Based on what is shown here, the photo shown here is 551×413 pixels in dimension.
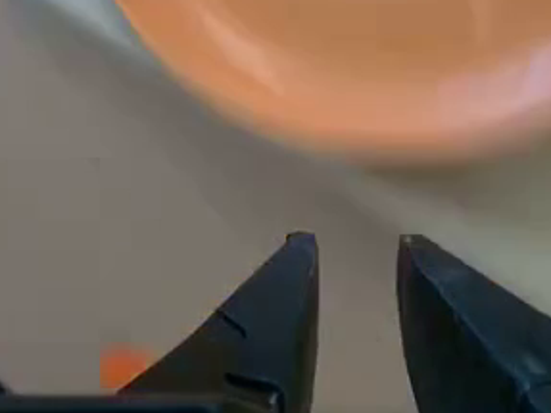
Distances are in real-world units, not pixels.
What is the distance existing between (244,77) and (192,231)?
0.307 ft

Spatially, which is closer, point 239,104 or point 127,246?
point 239,104

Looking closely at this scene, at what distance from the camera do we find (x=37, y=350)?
366 millimetres

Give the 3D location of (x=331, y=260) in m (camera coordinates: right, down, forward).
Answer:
(0.026, 0.025, 0.288)

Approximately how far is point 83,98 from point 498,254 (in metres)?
0.22

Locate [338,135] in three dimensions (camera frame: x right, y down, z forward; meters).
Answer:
(0.024, -0.027, 0.235)

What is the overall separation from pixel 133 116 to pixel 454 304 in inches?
10.35

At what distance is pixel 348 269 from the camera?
0.29 meters

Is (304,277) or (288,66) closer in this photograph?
(304,277)

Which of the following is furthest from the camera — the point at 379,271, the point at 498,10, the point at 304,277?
the point at 379,271

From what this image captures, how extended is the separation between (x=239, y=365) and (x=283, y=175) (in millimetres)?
217

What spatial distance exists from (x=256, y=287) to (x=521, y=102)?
161 mm

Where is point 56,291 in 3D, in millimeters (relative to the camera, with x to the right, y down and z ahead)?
(-122, 47, 358)

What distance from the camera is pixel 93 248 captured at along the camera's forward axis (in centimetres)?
34.3

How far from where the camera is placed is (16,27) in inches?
13.65

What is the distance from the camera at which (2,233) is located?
370 millimetres

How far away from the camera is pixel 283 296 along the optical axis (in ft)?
0.26

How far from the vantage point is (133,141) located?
31.9 centimetres

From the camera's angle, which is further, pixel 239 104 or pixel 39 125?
pixel 39 125

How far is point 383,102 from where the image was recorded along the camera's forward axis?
0.772 ft

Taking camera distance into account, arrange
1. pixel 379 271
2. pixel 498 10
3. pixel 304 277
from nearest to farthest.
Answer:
pixel 304 277
pixel 498 10
pixel 379 271

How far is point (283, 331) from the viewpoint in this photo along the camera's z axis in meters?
0.07

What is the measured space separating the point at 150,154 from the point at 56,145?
0.07 metres
